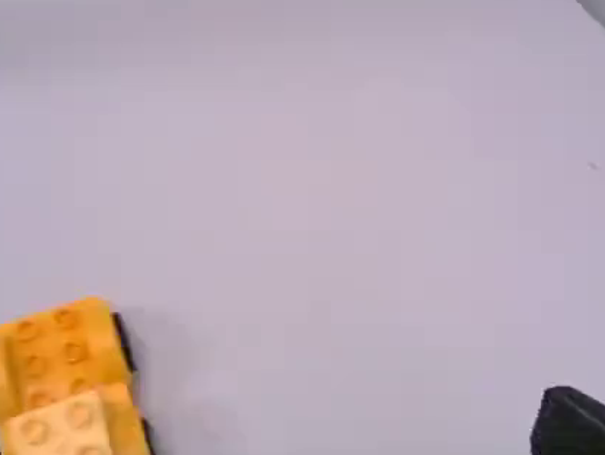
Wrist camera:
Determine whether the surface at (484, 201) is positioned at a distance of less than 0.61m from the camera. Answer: Yes
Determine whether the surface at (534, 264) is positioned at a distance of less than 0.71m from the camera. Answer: Yes
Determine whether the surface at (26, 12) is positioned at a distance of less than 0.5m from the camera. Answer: Yes
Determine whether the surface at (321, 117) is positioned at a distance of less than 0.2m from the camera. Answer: No
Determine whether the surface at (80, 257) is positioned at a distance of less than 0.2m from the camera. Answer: No
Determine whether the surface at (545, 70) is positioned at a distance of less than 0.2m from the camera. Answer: No
